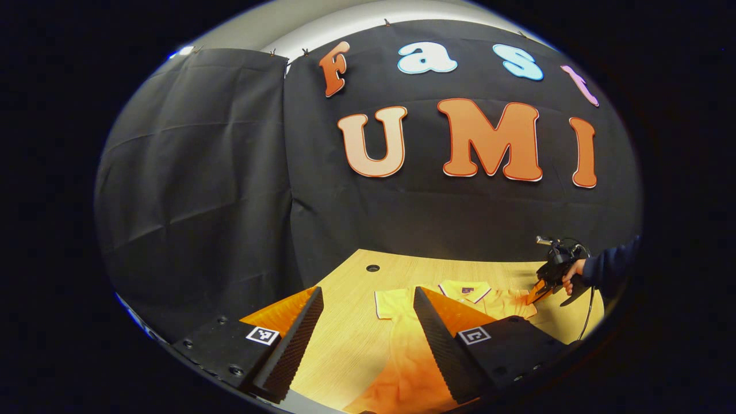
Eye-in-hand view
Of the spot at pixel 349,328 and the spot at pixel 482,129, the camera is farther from the spot at pixel 482,129.
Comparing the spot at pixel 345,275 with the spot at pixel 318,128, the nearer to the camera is the spot at pixel 345,275.
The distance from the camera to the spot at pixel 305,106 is 0.767 m.
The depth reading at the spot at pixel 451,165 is 0.560 m.
